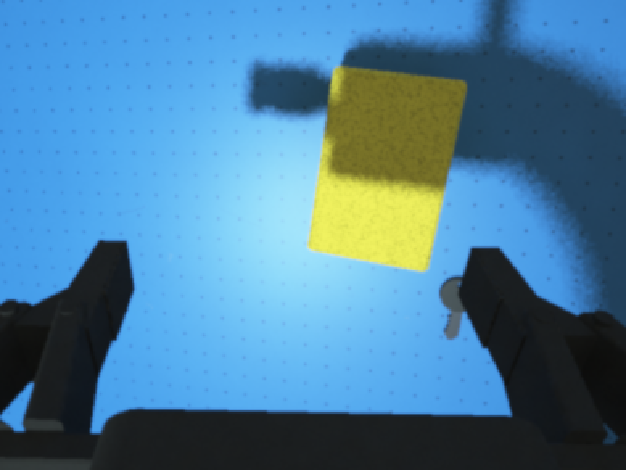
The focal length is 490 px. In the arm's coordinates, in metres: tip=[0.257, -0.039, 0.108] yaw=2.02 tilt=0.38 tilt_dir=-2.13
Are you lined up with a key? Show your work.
Key: pixel (453, 306)
Going straight down, the gripper lands at: (329, 189)
Error right in the picture ≈ 0.074 m
Error up in the picture ≈ -0.075 m
Picture right, in the arm's axes = (cos(yaw), sin(yaw)) = (cos(2.02), sin(2.02)) = (-0.434, 0.901)
Picture up, in the arm's axes = (-sin(yaw), cos(yaw)) = (-0.901, -0.434)
Move = error right × picture right + error up × picture up = 0.074 × (-0.434, 0.901) + (-0.075) × (-0.901, -0.434) = (0.035, 0.099) m
New position = tip + move = (0.257, -0.039) + (0.035, 0.099) = (0.292, 0.060) m
Distance to move = √(0.035² + 0.099²) = 0.105 m
Lined up (within 0.02 m)? 0.105 ≥ 0.02, so no
